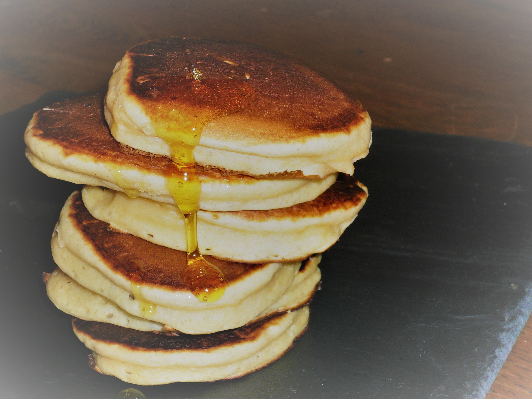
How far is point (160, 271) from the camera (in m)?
0.510
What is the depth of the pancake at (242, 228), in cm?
51.3
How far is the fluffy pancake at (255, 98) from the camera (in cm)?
49.8
